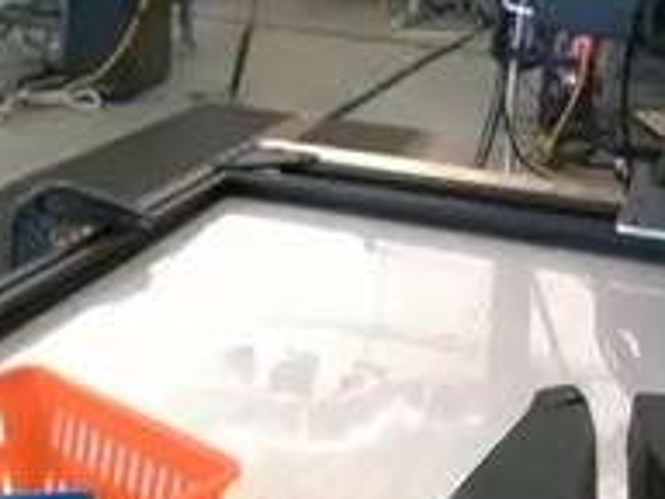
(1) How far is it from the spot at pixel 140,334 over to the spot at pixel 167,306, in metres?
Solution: Somewhere around 0.029 metres.
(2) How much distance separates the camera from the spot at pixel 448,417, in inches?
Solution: Its depth is about 17.0 inches.
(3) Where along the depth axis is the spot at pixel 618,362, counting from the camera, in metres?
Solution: 0.477 metres.
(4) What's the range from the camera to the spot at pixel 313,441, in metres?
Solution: Approximately 0.419 metres.
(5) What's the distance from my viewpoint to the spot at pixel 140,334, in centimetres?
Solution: About 50.4 centimetres from the camera.
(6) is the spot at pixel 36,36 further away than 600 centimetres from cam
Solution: No.
